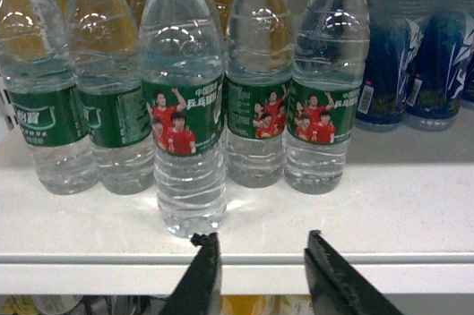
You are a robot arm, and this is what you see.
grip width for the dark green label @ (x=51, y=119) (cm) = 5.5
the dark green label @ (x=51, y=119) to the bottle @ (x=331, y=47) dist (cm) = 25.4
